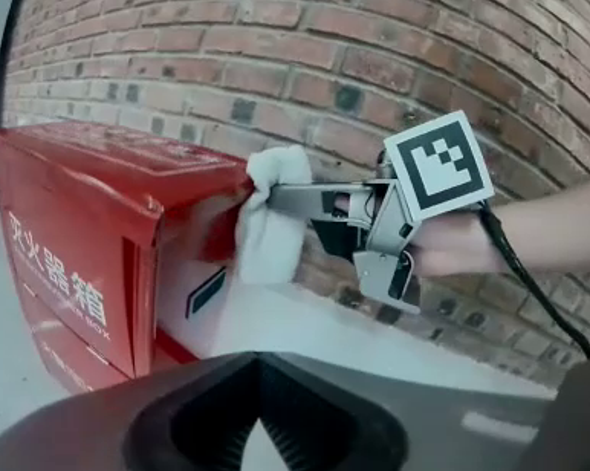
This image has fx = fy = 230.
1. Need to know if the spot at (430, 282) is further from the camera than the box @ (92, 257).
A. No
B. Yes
B
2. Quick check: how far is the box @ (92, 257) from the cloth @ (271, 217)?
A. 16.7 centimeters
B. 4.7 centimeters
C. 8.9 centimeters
A
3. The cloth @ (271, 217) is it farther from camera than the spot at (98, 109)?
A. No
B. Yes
A
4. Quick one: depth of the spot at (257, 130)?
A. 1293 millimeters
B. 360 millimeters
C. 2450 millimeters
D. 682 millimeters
B
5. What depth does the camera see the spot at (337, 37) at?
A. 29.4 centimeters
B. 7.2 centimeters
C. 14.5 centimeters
A
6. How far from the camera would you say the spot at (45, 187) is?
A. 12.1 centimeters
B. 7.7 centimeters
A
